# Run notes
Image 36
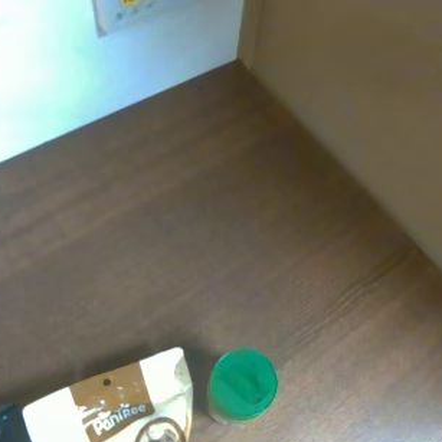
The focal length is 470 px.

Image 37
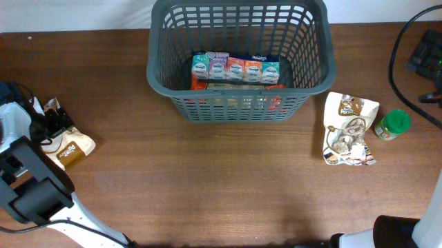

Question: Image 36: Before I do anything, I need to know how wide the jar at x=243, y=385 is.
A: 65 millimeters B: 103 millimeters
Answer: A

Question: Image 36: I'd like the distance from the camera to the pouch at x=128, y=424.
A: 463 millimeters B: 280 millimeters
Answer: A

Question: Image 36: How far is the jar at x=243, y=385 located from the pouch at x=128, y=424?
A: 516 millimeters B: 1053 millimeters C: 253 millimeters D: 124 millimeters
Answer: D

